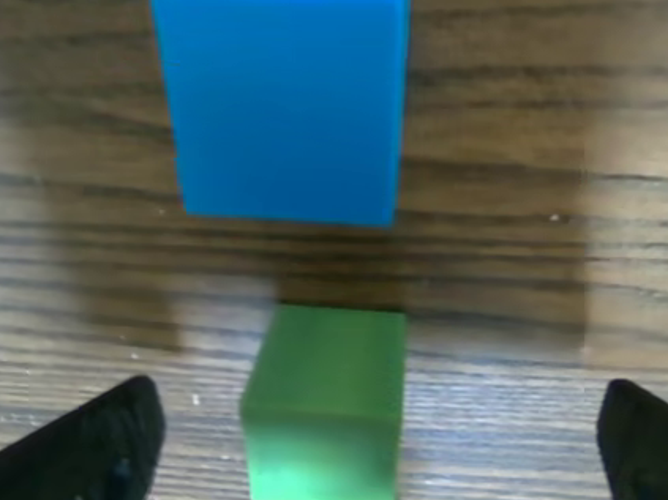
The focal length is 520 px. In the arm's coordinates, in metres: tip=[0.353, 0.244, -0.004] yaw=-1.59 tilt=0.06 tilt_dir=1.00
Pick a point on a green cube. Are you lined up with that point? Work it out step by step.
Green cube: at (327, 406)
Where the gripper would land: (381, 403)
Error right in the image ≈ -0.008 m
Error up in the image ≈ 0.011 m
Image right, in the arm's axes = (cos(yaw), sin(yaw)) = (cos(-1.59), sin(-1.59)) = (-0.019, -1.000)
Image up, in the arm's axes = (-sin(yaw), cos(yaw)) = (1.000, -0.019)
Move = error right * image right + error up * image up = -0.008 * (-0.019, -1.000) + 0.011 * (1.000, -0.019) = (0.011, 0.008) m
Target = tip + move = (0.353, 0.244) + (0.011, 0.008) = (0.364, 0.252) m
Distance to move = sqrt(0.011^2 + 0.008^2) = 0.014 m
Lined up (within 0.02 m)? 0.014 < 0.02, so yes
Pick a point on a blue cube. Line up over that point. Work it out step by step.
Blue cube: at (285, 100)
Where the gripper would land: (381, 403)
Error right in the image ≈ -0.011 m
Error up in the image ≈ 0.060 m
Image right, in the arm's axes = (cos(yaw), sin(yaw)) = (cos(-1.59), sin(-1.59)) = (-0.019, -1.000)
Image up, in the arm's axes = (-sin(yaw), cos(yaw)) = (1.000, -0.019)
Move = error right * image right + error up * image up = -0.011 * (-0.019, -1.000) + 0.060 * (1.000, -0.019) = (0.060, 0.010) m
Target = tip + move = (0.353, 0.244) + (0.060, 0.010) = (0.413, 0.254) m
Distance to move = sqrt(0.060^2 + 0.010^2) = 0.061 m
Already lined up (within 0.02 m)? 0.061 >= 0.02, so no
